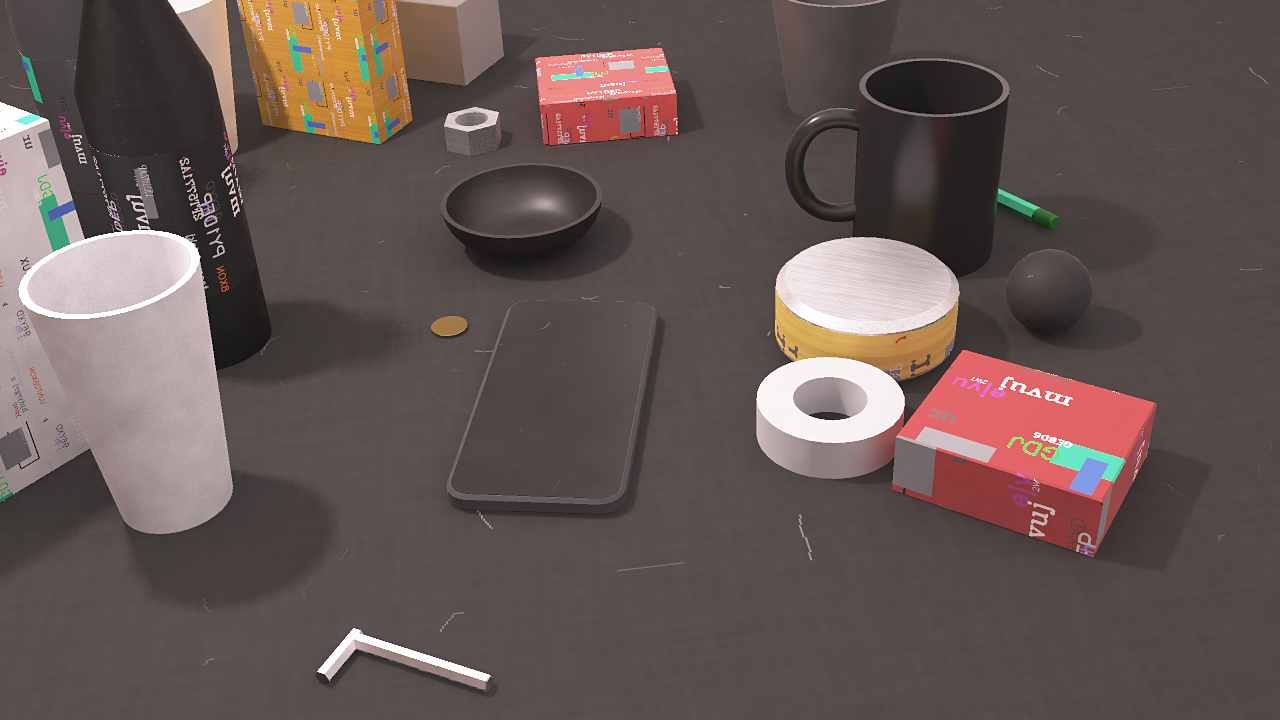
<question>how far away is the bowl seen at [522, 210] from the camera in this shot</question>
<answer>786 millimetres</answer>
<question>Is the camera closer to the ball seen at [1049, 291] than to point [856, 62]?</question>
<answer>Yes</answer>
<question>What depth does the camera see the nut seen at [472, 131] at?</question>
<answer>852 millimetres</answer>
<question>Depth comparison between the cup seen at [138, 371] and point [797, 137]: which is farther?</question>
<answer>Point [797, 137]</answer>
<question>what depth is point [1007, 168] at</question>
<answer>815 millimetres</answer>
